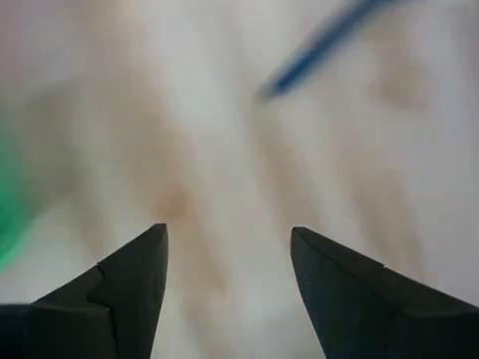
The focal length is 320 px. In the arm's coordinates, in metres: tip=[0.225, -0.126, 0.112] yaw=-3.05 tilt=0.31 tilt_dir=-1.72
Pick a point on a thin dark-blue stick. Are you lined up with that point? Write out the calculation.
Thin dark-blue stick: pixel (354, 15)
Going straight down, the gripper lands at: (205, 203)
Offset right in the picture ≈ 0.098 m
Offset up in the picture ≈ 0.123 m
Picture right, in the arm's axes = (cos(yaw), sin(yaw)) = (cos(-3.05), sin(-3.05)) = (-0.996, -0.091)
Picture up, in the arm's axes = (-sin(yaw), cos(yaw)) = (0.091, -0.996)
Move = offset right · picture right + offset up · picture up = 0.098 · (-0.996, -0.091) + 0.123 · (0.091, -0.996) = (-0.086, -0.131) m
New position = tip + move = (0.225, -0.126) + (-0.086, -0.131) = (0.139, -0.257) m
Length of the move = √((-0.086)² + (-0.131)²) = 0.157 m
Lined up (within 0.02 m)? 0.157 ≥ 0.02, so no
